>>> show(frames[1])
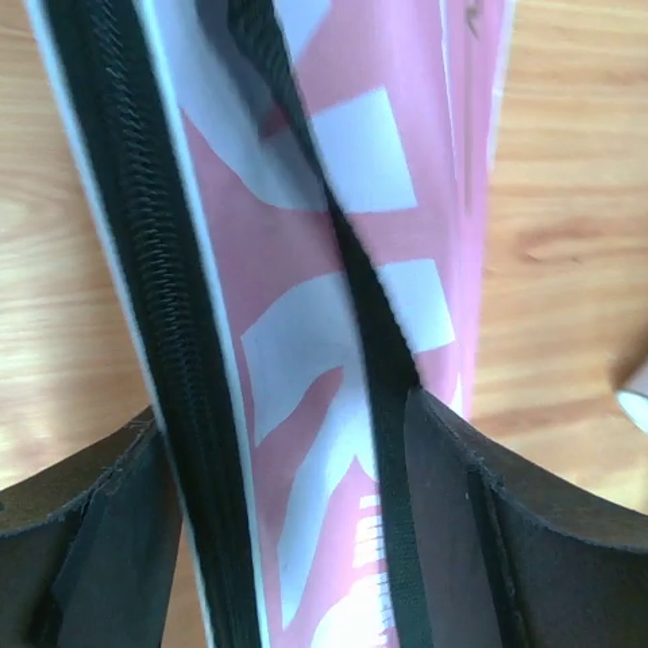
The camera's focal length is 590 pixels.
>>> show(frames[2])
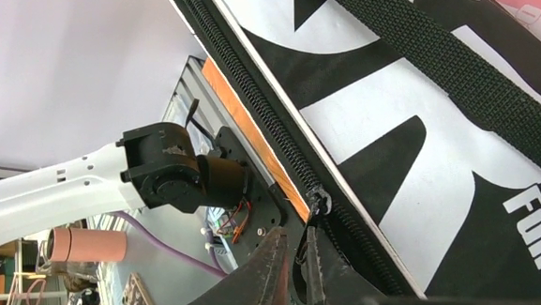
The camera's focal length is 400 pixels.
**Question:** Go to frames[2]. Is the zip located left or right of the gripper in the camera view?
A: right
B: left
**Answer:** A: right

